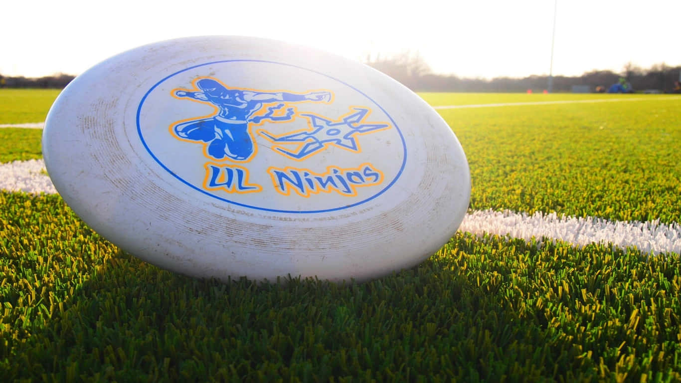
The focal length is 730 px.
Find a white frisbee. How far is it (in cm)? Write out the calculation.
Location: (257, 162)
Opposite edges: (43, 135), (468, 189)
Apparent size = sqrt((468 - 43)^2 + (189 - 135)^2) = 428 px
Actual size ≈ 27.0 cm
Depth = focal length * actual size / apparent size = 730 * 27.0 / 428 = 46.1 cm
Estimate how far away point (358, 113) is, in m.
0.511
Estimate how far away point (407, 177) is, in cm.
47.4
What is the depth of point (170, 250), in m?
0.420
